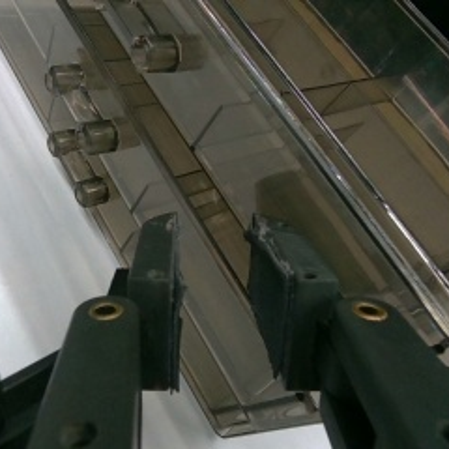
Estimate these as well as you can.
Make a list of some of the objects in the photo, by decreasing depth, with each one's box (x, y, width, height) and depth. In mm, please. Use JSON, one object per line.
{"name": "gold metal ring", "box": [88, 301, 35, 21], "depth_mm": 81}
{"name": "gold metal ring", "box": [352, 301, 37, 21], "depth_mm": 78}

